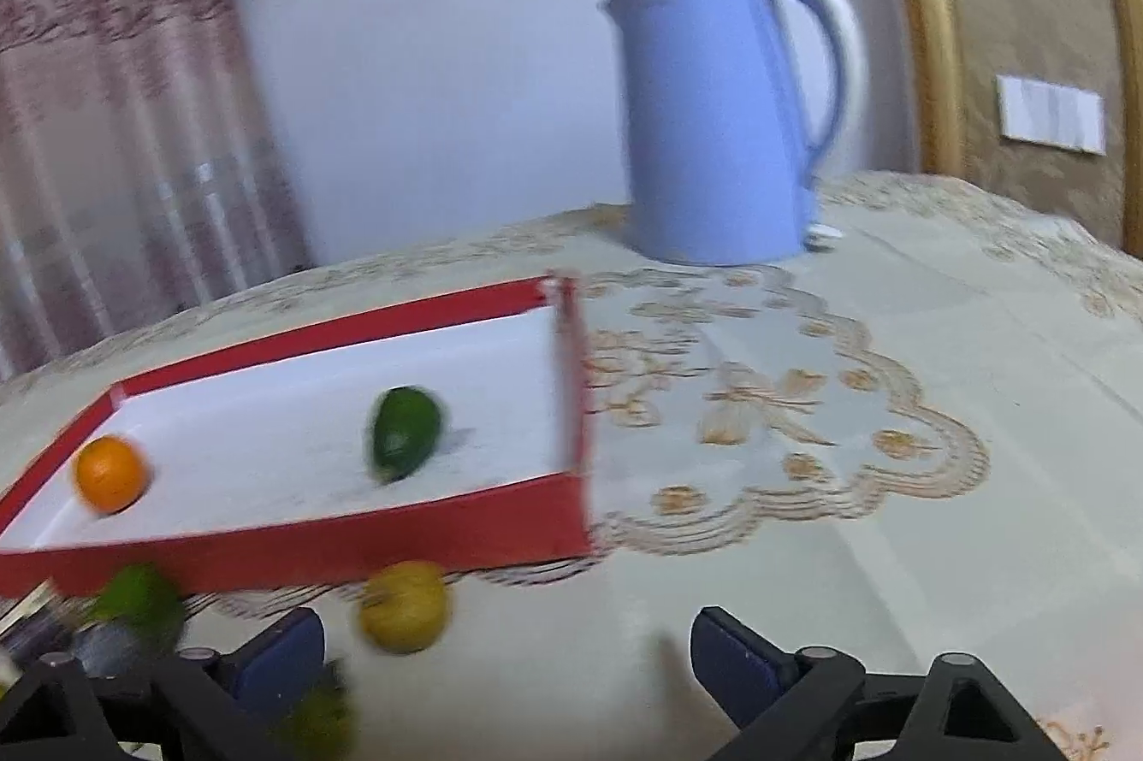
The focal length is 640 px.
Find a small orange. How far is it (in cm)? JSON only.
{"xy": [111, 470], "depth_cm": 28.3}
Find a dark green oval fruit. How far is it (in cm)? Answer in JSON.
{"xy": [406, 424], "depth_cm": 26.2}
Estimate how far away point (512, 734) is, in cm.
15.9
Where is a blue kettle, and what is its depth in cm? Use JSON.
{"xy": [725, 158], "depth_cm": 39.0}
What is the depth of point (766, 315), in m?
0.339
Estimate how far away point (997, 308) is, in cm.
30.2
